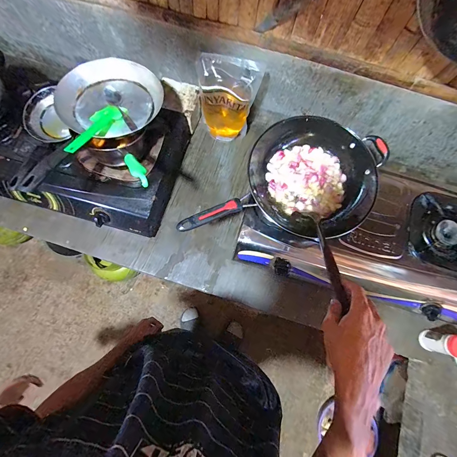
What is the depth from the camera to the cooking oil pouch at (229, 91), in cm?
76.3
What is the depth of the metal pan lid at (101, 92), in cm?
64.0
